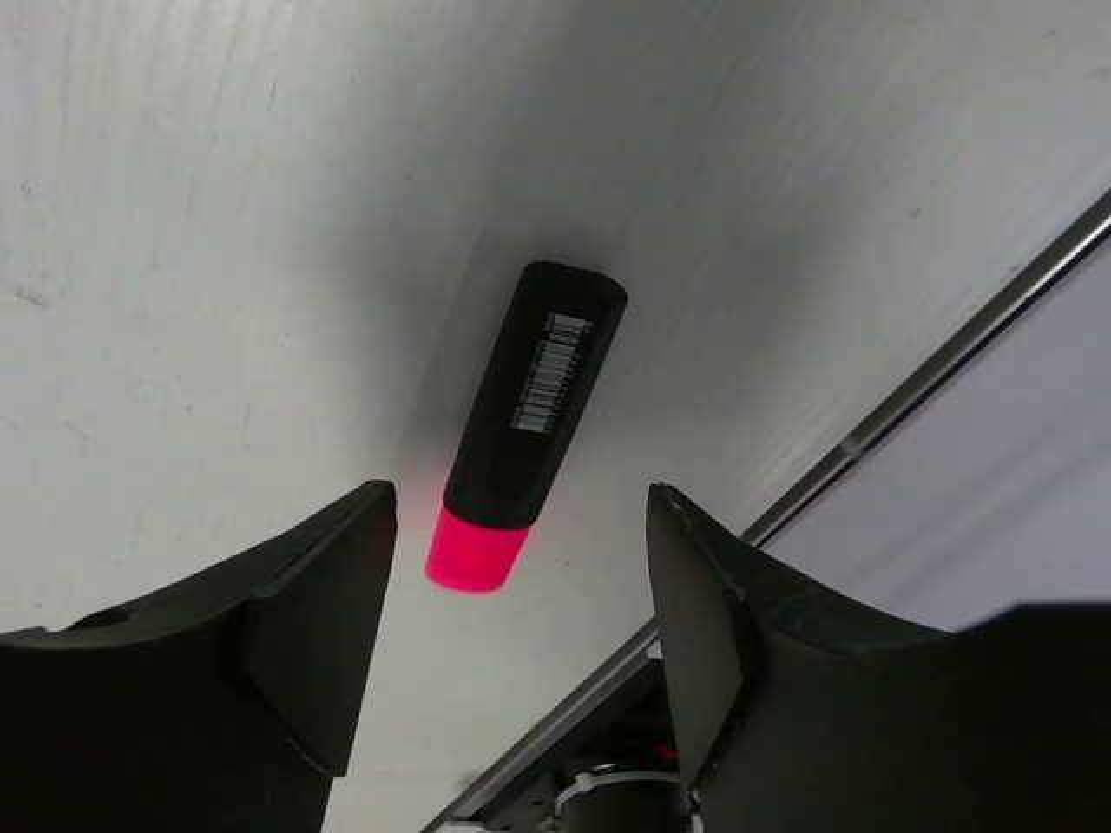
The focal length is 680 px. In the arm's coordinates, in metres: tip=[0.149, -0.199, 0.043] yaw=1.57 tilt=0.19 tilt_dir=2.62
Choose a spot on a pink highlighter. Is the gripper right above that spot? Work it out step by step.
Pink highlighter: at (565, 308)
Where the gripper would land: (513, 438)
Offset right in the image ≈ 0.012 m
Offset up in the image ≈ 0.034 m
Image right, in the arm's axes = (cos(yaw), sin(yaw)) = (cos(1.57), sin(1.57)) = (0.001, 1.000)
Image up, in the arm's axes = (-sin(yaw), cos(yaw)) = (-1.000, 0.001)
Move = offset right · image right + offset up · image up = 0.012 · (0.001, 1.000) + 0.034 · (-1.000, 0.001) = (-0.034, 0.012) m
Goal = tip + move = (0.149, -0.199) + (-0.034, 0.012) = (0.115, -0.187) m
Length of the move = √((-0.034)² + 0.012²) = 0.036 m
Lined up (within 0.02 m)? 0.036 ≥ 0.02, so no
